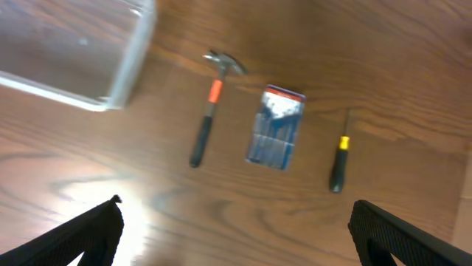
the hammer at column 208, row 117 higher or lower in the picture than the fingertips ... higher
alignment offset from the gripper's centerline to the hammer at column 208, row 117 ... 1.7 inches left, 2.6 inches down
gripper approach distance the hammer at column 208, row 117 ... 11.2 inches
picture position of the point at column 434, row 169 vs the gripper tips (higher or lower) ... higher
